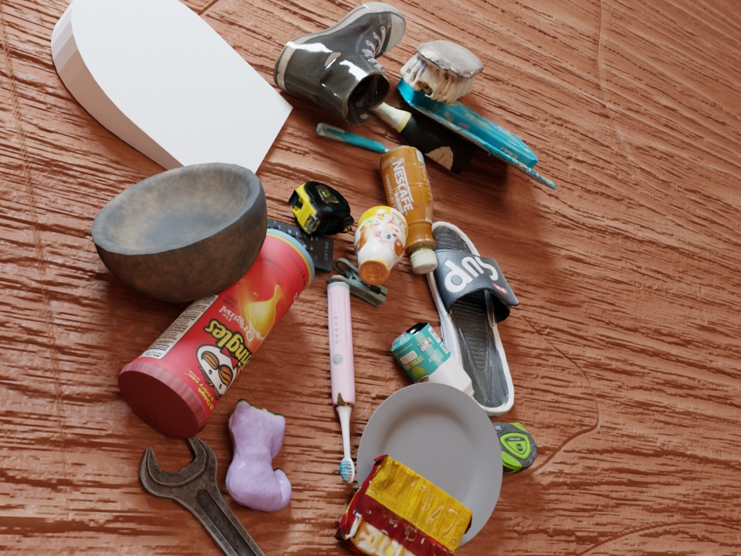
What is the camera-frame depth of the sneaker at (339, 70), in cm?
93.5
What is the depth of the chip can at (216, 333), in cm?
68.0
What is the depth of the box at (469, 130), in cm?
101.4
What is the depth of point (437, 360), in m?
0.792
